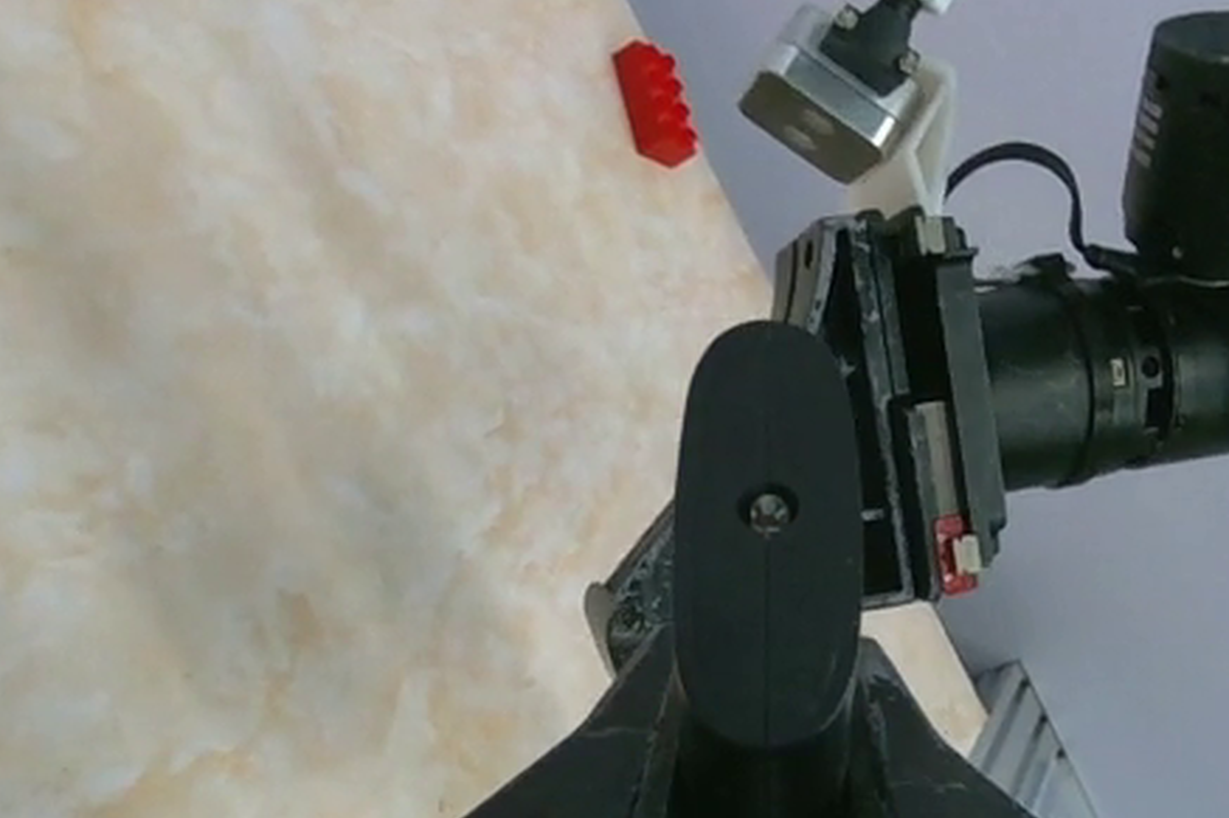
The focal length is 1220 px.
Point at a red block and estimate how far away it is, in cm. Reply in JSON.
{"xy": [648, 66], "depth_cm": 67.6}
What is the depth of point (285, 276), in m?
0.432
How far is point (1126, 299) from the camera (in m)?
0.328
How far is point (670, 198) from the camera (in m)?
0.683
